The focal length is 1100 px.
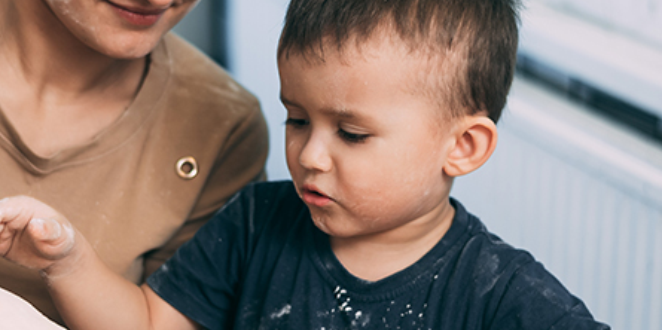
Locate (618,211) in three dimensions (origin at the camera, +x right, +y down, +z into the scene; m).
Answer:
(0.43, 0.07, 1.67)

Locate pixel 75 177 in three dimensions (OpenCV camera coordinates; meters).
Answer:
(-0.29, 0.01, 1.23)

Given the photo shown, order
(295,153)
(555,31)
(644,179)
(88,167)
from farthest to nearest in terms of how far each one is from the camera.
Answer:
1. (555,31)
2. (644,179)
3. (88,167)
4. (295,153)

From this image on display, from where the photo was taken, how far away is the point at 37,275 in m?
1.22

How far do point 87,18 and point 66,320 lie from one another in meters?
0.31

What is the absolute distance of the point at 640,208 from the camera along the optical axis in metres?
1.63

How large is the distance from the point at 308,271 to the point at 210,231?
13 centimetres

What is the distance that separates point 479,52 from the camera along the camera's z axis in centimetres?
103

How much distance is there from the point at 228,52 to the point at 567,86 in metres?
1.53

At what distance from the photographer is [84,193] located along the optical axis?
4.04ft

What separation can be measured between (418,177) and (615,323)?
32.0 inches

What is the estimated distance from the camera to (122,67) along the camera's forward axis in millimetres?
1290

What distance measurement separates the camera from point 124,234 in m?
1.25

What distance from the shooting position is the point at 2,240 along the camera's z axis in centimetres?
95

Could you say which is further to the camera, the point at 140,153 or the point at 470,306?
the point at 140,153

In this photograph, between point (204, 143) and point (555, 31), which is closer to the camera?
point (204, 143)

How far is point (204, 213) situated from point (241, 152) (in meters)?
0.09

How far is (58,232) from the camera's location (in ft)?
3.16

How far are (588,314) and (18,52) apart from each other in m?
0.68

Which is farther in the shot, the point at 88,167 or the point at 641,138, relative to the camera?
the point at 641,138

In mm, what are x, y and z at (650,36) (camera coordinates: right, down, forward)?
(512, -207, 1802)

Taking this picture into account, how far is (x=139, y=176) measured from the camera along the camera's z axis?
4.18 feet

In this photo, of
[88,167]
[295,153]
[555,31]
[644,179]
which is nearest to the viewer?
[295,153]
